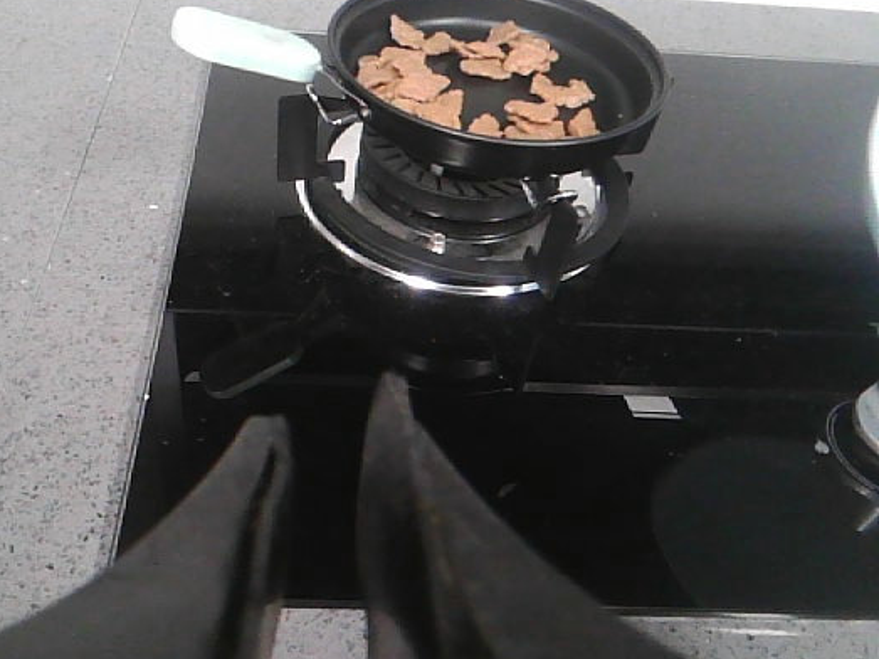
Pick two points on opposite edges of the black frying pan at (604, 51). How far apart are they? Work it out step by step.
Physical size ≈ 21.3 cm
Opposite edges: (176, 15), (659, 111)
Apparent size = √((659 − 176)² + (111 − 15)²) = 492 px
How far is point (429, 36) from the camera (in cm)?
45.2
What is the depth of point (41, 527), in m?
0.303
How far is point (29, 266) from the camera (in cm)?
40.0
